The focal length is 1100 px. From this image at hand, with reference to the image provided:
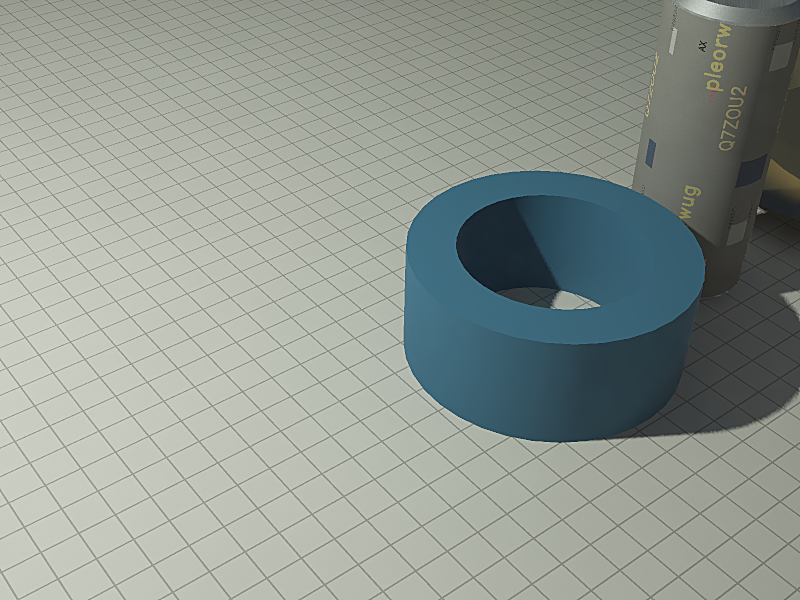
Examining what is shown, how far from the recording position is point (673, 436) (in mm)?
413

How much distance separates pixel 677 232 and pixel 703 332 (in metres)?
0.052

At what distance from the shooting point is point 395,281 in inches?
19.15

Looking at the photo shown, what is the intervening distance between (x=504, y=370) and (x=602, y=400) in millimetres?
38

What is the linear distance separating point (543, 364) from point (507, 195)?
9.5 centimetres

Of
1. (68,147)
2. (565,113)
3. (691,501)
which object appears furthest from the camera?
(565,113)

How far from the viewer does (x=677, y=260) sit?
0.420 m

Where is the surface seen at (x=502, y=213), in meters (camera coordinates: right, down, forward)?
(0.042, -0.036, 0.456)

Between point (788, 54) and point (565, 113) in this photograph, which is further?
point (565, 113)

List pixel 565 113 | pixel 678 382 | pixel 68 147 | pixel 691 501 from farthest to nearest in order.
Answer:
pixel 565 113, pixel 68 147, pixel 678 382, pixel 691 501

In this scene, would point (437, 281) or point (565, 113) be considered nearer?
point (437, 281)

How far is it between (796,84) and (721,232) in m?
0.227

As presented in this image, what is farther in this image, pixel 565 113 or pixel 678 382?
pixel 565 113

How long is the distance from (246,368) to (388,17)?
345mm

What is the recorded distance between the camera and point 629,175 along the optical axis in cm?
56.0

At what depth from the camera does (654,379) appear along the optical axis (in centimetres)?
40.6

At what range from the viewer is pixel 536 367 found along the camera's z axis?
0.388 meters

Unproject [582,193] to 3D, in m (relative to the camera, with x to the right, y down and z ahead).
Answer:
(0.076, -0.044, 0.457)

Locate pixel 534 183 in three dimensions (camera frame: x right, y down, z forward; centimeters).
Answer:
(5.6, -4.9, 46.2)

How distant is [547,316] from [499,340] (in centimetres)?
2.0

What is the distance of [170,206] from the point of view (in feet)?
1.740

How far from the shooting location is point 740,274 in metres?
0.484

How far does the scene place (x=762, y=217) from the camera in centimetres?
53.2
